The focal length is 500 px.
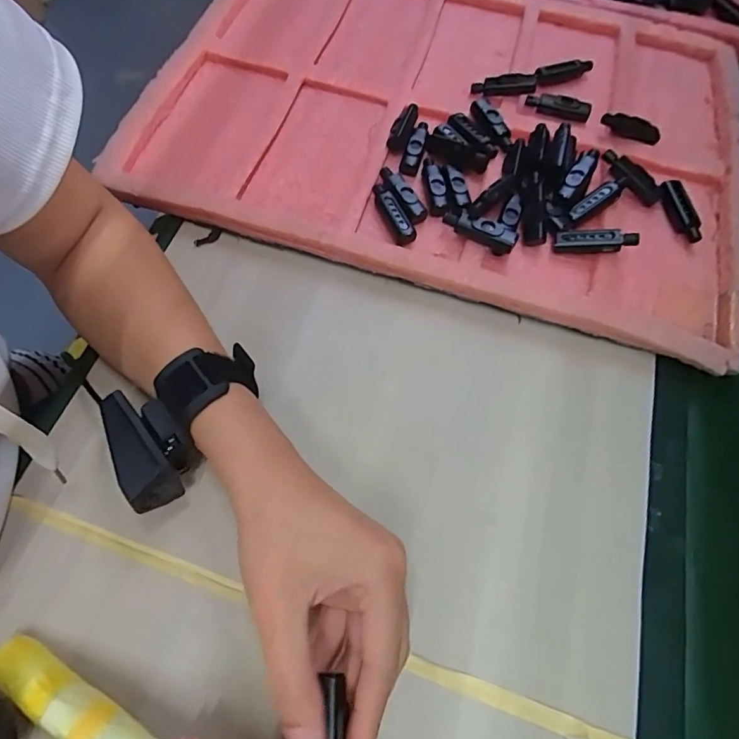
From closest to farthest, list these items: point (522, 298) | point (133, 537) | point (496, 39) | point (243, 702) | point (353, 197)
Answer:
point (243, 702)
point (133, 537)
point (522, 298)
point (353, 197)
point (496, 39)

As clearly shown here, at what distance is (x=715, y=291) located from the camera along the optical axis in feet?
1.27

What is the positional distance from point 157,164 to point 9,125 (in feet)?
0.64

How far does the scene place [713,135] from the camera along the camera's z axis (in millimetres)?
460

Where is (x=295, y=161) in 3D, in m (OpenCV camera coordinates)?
(-0.063, -0.174, 0.406)

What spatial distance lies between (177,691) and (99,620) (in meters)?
0.06

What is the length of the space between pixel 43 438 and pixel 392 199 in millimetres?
283

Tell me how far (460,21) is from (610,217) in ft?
0.89

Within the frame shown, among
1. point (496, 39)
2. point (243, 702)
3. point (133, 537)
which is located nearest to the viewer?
point (243, 702)

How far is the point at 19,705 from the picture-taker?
0.23 m

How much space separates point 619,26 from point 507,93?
182 mm

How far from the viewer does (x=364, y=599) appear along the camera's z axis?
22.7 cm

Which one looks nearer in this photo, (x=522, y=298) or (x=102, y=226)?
(x=102, y=226)

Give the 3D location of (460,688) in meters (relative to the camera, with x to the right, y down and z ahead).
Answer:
(0.047, 0.170, 0.279)

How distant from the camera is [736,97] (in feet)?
1.55

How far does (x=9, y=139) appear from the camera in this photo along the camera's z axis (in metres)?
0.21

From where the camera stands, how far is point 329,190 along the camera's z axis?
39.4 cm

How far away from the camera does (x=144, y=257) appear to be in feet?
1.00

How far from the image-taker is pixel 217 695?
0.26 metres

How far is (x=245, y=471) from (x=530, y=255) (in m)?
0.27

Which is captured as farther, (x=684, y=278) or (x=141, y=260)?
(x=684, y=278)

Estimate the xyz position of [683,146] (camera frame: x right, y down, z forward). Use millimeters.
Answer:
(274, -197, 451)

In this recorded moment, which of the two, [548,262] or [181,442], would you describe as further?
[548,262]
